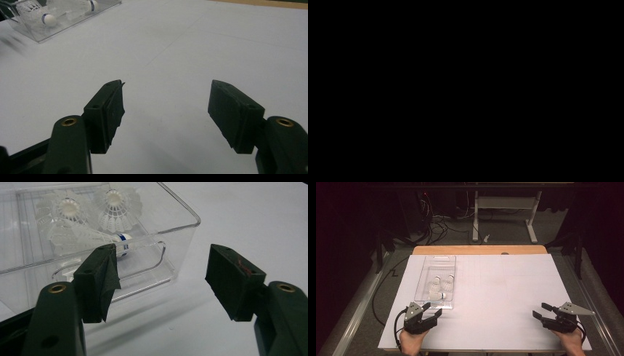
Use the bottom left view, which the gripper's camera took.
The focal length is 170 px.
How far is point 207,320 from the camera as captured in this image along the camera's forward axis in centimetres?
16.7

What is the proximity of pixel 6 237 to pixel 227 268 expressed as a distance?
0.248 m

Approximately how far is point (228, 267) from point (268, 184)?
492 mm

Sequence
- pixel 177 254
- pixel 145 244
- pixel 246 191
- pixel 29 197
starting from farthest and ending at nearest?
pixel 246 191
pixel 29 197
pixel 177 254
pixel 145 244

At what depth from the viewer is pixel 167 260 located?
0.163m

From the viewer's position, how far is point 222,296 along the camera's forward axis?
0.094 meters

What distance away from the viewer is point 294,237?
29.1 centimetres

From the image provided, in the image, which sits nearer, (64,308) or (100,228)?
(64,308)

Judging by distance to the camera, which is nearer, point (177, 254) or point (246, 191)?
point (177, 254)

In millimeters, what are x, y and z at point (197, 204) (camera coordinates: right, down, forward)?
(83, -123, 322)

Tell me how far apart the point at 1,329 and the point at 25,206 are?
260 millimetres

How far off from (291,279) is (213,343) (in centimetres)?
15.5

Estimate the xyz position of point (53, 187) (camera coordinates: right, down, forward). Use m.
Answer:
(-0.176, -0.145, 0.294)

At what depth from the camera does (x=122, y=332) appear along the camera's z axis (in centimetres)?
14.8

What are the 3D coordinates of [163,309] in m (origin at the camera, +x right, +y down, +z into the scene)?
(0.009, 0.041, 0.169)

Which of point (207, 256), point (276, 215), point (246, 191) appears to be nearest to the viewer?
point (207, 256)

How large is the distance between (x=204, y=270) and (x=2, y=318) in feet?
0.680

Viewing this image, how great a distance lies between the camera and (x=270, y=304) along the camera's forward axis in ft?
0.222

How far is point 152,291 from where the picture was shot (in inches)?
7.11

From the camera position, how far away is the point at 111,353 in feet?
0.449

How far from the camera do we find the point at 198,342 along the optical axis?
153mm

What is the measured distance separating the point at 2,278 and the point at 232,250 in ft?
0.417

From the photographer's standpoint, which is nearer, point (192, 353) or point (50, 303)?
point (50, 303)
